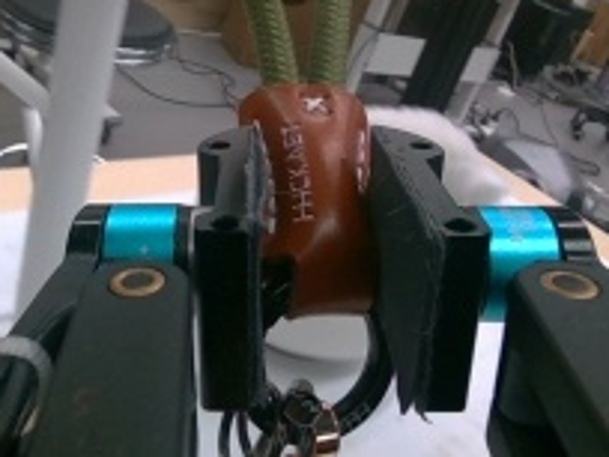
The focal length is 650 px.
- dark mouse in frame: No.
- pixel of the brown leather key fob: (308,213)
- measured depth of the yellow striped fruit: Not in this picture.
